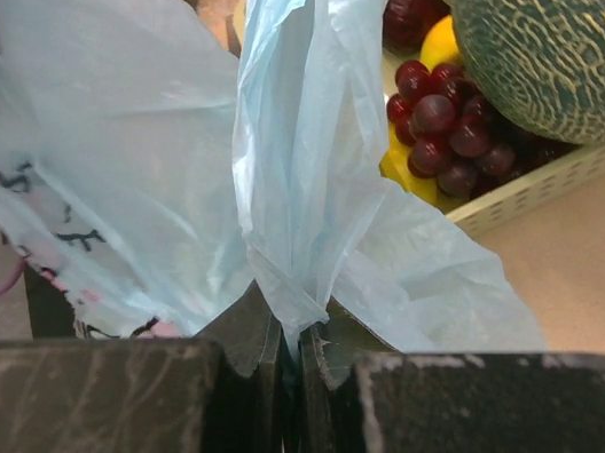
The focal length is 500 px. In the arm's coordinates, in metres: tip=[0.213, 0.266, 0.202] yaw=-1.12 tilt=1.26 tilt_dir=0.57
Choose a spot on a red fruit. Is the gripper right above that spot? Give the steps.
Red fruit: pixel (469, 135)
Where the gripper would land: (401, 344)
Offset right in the picture ≈ 0.058 m
Offset up in the picture ≈ 0.088 m
Picture right, in the arm's axes = (cos(yaw), sin(yaw)) = (cos(-1.12), sin(-1.12)) = (0.436, -0.900)
Picture up, in the arm's axes = (-sin(yaw), cos(yaw)) = (0.900, 0.436)
Move = offset right × picture right + offset up × picture up = 0.058 × (0.436, -0.900) + 0.088 × (0.900, 0.436) = (0.104, -0.014) m
Target = tip + move = (0.213, 0.266) + (0.104, -0.014) = (0.317, 0.252) m
Distance to move = √(0.104² + (-0.014)²) = 0.105 m
Lined up (within 0.02 m)? 0.105 ≥ 0.02, so no
